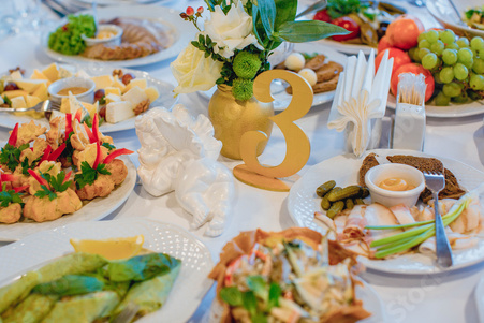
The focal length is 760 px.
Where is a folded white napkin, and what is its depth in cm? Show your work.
Location: (361, 99)
Edges: (354, 153), (372, 52)
Apparent size = sqrt((372 - 354)^2 + (153 - 52)^2) = 103 px
Real size: about 12.0 cm
Depth = focal length * real size / apparent size = 760 * 12.0 / 103 = 88.5 cm
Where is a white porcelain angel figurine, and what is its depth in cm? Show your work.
Location: (185, 164)
Edges: (150, 109), (223, 229)
Apparent size = sqrt((223 - 150)^2 + (229 - 109)^2) = 140 px
Real size: about 15.3 cm
Depth = focal length * real size / apparent size = 760 * 15.3 / 140 = 83.1 cm
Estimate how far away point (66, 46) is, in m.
1.217
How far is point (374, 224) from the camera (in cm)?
76.3
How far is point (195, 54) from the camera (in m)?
0.864
